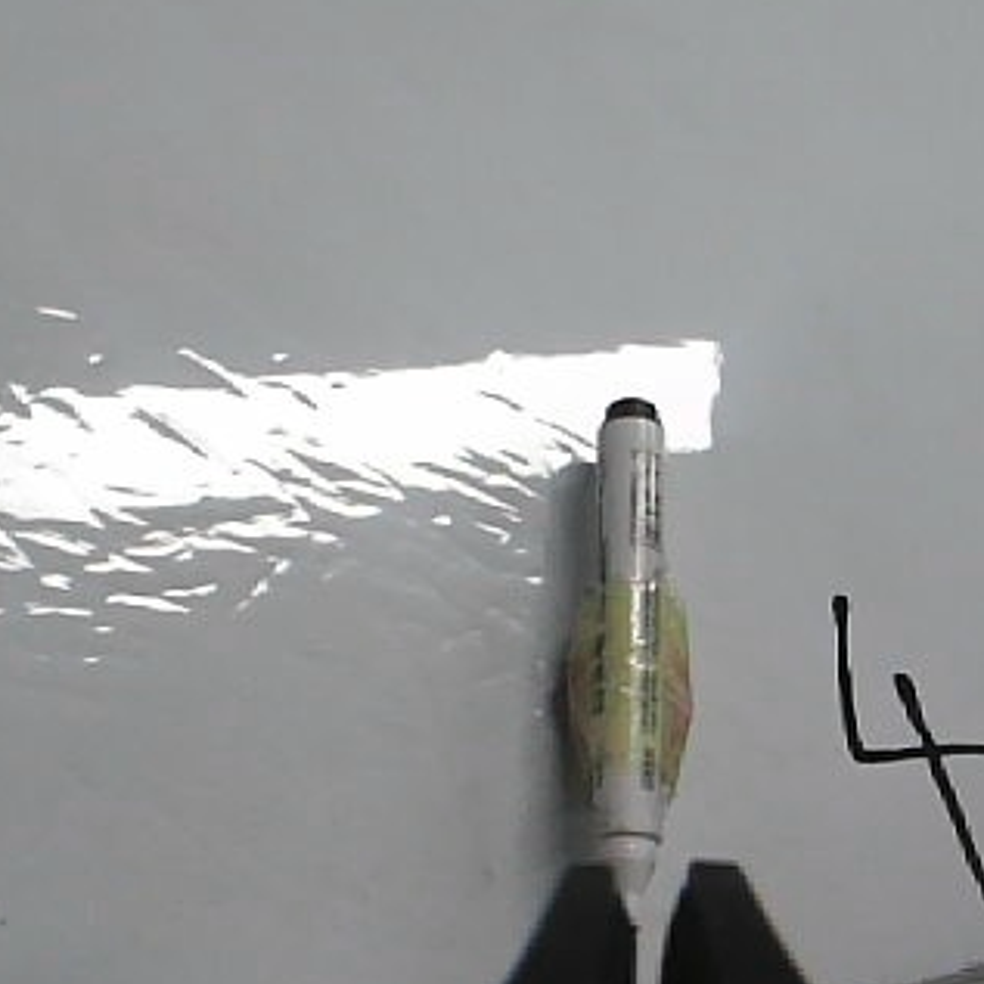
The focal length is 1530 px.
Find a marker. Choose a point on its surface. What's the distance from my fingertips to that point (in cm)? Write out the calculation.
Where the fingertips would meet: at (650, 975), depth ≈ 11.6 cm
Marker: at (631, 647), depth ≈ 32.5 cm
Forward = object depth − fingertip depth = 32.5 − 11.6 = 20.9 cm
Right of the fingertips ≈ -0.5 cm
Down from the fingertips ≈ -1.0 cm
Straight-line distance = √(forward² + right² + down²) = √(20.9² + (-0.5)² + (-1.0)²) = 20.9 cm
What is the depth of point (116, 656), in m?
0.307
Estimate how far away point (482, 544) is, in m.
0.347
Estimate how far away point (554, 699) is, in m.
0.341
